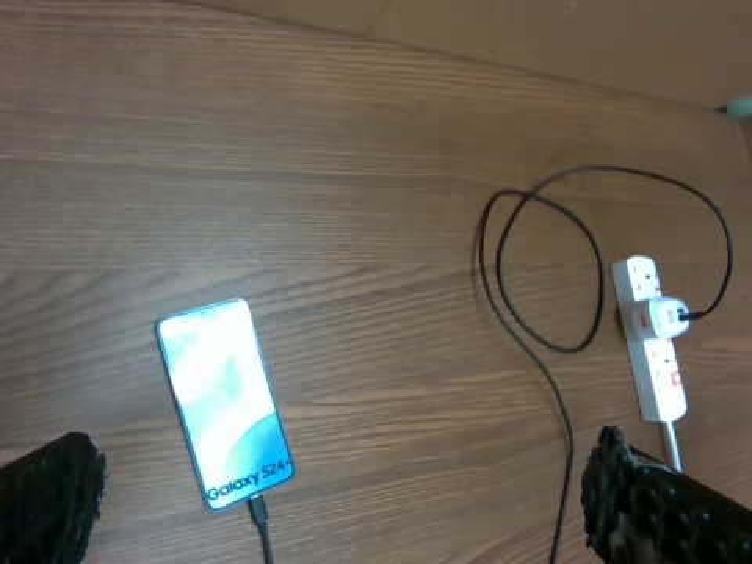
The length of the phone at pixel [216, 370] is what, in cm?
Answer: 15.7 cm
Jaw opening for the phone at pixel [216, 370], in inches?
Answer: 2.9 in
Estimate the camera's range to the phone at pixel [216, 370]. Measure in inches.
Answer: 16.4 in
